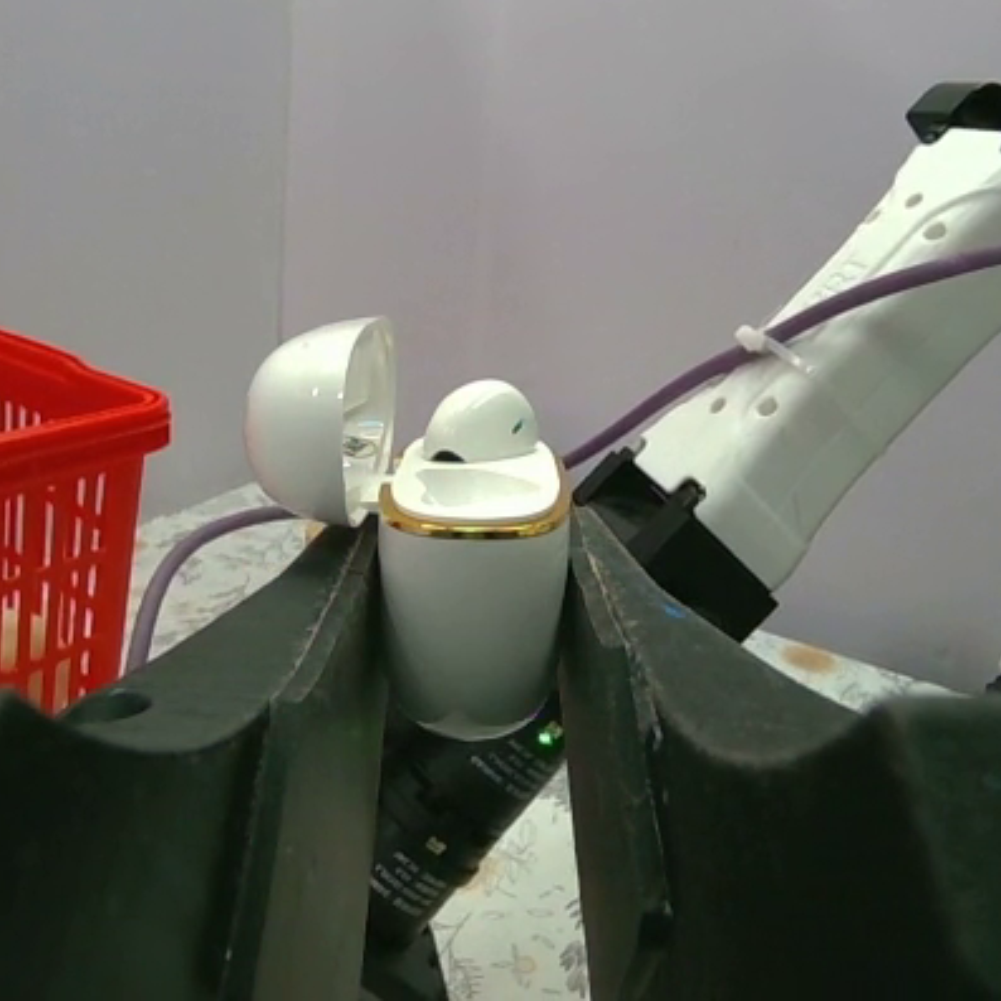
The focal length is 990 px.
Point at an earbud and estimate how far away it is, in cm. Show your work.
Pixel: (485, 422)
Endpoints: (429, 422), (535, 422)
Span in the image = 535 - 429 = 106 px
Actual span ~ 1.4 cm
Depth = focal length * actual span / span in the image = 990 * 1.4 / 106 = 13.1 cm
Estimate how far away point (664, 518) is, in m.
0.343
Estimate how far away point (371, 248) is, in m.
0.992
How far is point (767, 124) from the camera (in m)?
0.773
